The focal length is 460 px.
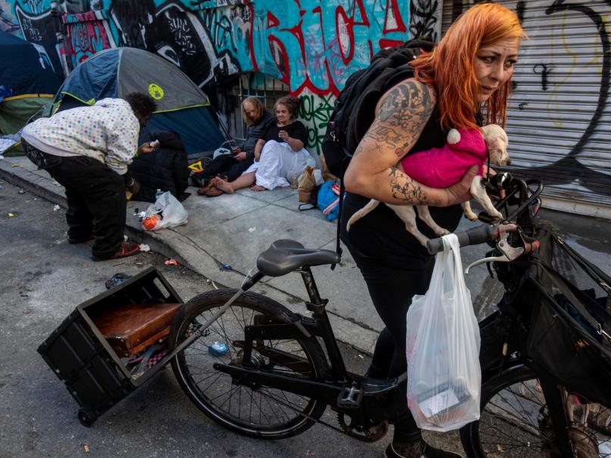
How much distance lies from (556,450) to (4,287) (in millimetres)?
4183

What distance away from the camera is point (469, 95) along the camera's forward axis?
152cm

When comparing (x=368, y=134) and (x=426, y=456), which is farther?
(x=426, y=456)

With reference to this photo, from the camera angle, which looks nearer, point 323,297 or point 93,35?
point 323,297

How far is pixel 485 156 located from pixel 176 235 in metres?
3.78

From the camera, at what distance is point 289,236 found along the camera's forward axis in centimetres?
483

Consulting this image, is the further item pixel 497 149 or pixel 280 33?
pixel 280 33

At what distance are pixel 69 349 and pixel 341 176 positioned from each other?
163 cm

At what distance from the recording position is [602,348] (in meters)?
1.35

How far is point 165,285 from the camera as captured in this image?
276cm

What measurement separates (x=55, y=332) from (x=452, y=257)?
2.00 metres

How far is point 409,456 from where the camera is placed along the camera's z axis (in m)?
2.11

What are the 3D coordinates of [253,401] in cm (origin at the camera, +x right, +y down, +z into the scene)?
(-30, 99, 265)

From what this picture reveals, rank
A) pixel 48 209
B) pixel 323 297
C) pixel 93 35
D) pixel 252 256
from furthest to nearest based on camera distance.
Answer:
pixel 93 35, pixel 48 209, pixel 252 256, pixel 323 297

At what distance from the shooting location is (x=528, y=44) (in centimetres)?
475

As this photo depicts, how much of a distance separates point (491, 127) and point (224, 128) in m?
6.98

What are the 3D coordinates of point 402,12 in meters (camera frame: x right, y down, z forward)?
(1.11, -2.49, 5.28)

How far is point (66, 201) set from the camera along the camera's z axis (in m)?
6.07

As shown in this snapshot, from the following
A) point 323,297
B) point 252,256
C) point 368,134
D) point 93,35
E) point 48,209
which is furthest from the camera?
point 93,35

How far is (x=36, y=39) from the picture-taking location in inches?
483

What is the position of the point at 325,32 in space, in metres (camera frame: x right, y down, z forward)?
(0.26, -2.58, 6.03)

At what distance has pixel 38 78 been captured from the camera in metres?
9.68

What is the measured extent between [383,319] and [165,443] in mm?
1335
